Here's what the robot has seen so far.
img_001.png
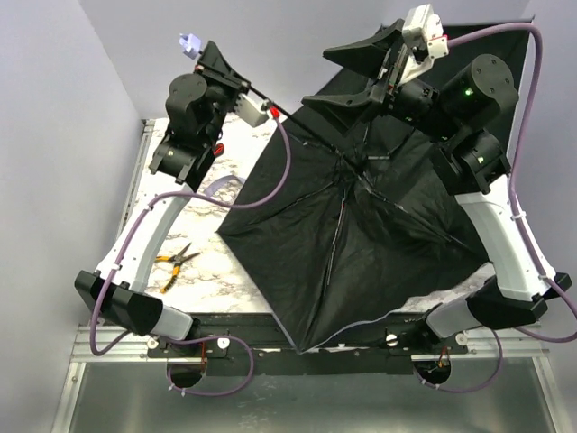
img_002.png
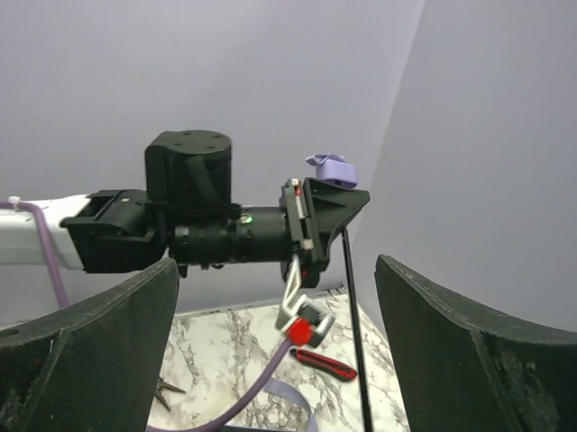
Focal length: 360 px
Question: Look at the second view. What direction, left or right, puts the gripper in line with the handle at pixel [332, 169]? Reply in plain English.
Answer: That's right.

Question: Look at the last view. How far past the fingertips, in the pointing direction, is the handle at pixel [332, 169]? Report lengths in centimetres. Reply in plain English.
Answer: Approximately 21 cm.

